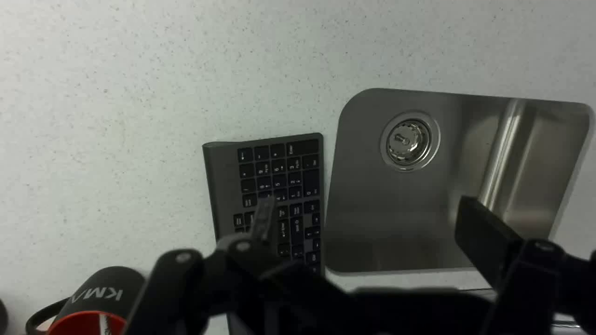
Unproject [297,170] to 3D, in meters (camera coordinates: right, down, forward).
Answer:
(-0.003, 0.002, 0.405)

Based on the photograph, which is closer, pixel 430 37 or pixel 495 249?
pixel 495 249

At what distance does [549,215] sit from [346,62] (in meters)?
0.380

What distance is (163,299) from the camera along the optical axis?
0.090 metres

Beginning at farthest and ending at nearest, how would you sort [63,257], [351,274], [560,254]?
[351,274] → [63,257] → [560,254]

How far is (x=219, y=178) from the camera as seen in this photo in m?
0.385

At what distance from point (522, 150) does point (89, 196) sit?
539mm

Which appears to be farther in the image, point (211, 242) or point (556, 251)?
point (211, 242)

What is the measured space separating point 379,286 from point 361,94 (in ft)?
0.923

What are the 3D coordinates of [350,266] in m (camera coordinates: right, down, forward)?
(0.071, 0.136, 0.477)

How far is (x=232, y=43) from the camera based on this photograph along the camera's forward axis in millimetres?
352

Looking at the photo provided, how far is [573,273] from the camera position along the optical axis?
0.110 metres

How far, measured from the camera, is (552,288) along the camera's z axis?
0.088 m

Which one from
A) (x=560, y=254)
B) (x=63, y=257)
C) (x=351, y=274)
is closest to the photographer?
(x=560, y=254)

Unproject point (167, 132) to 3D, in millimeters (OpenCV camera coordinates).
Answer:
(-144, -39, 372)

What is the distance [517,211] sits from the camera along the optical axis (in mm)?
486

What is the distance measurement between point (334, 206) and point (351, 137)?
0.305 ft

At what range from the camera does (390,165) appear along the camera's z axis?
43.4 centimetres

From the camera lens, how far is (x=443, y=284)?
0.518 m

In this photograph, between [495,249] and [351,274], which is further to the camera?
[351,274]

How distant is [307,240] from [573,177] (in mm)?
388

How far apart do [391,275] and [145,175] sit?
0.356m

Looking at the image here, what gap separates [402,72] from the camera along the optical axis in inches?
15.56
